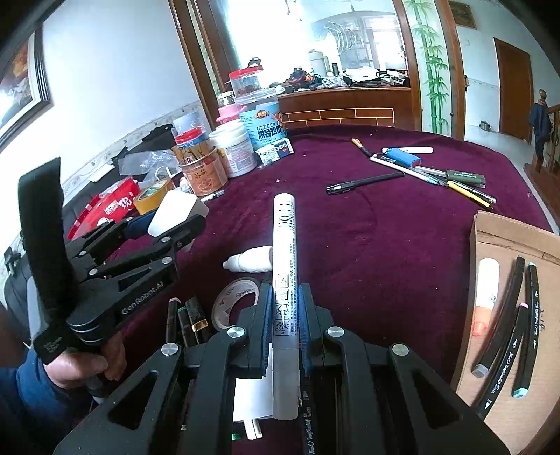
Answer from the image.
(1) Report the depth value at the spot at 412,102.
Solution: 75.7 centimeters
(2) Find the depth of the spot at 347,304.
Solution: 18.1 centimeters
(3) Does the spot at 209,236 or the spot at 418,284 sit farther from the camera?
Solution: the spot at 209,236
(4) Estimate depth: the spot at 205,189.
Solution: 39.6 centimeters
